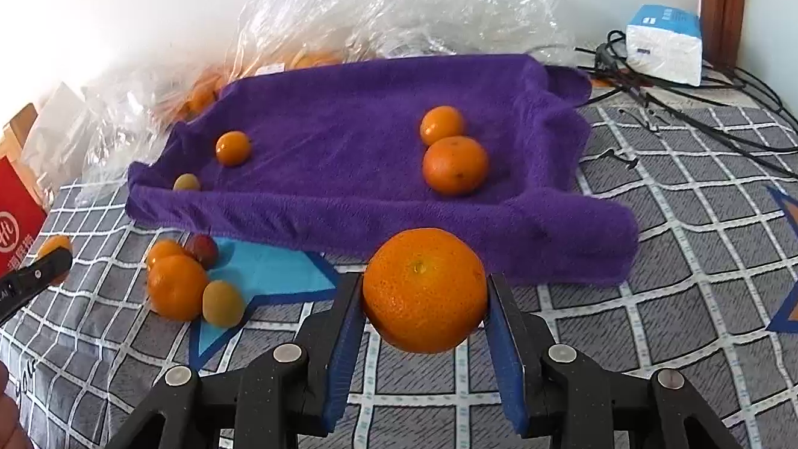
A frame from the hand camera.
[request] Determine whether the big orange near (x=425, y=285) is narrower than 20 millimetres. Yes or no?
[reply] no
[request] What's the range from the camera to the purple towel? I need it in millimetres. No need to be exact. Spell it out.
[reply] two hundred seventy-one millimetres
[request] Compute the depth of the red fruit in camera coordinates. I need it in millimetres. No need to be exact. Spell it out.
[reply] two hundred eighteen millimetres
